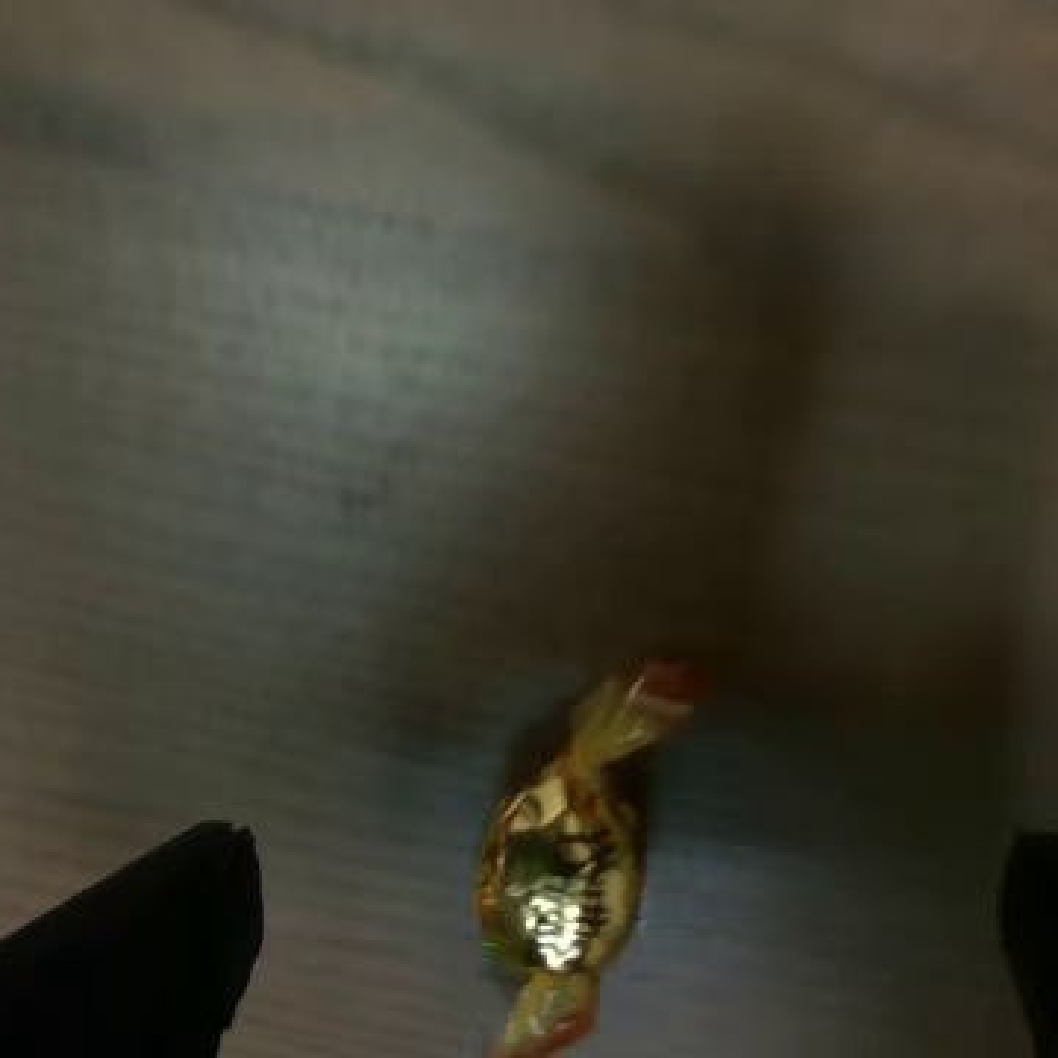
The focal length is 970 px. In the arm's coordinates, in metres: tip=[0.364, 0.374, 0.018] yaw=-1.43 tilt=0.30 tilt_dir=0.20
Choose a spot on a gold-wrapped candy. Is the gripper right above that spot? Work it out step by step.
Gold-wrapped candy: at (559, 868)
Spot straight below the gripper: (649, 757)
Gap right in the image ≈ -0.011 m
Gap up in the image ≈ -0.013 m
Image right, in the arm's axes = (cos(yaw), sin(yaw)) = (cos(-1.43), sin(-1.43)) = (0.140, -0.990)
Image up, in the arm's axes = (-sin(yaw), cos(yaw)) = (0.990, 0.140)
Move = gap right × image right + gap up × image up = -0.011 × (0.140, -0.990) + (-0.013) × (0.990, 0.140) = (-0.014, 0.009) m
New position = tip + move = (0.364, 0.374) + (-0.014, 0.009) = (0.350, 0.383) m
Length of the move = √((-0.014)² + 0.009²) = 0.017 m
Lined up (within 0.02 m)? 0.017 < 0.02, so yes
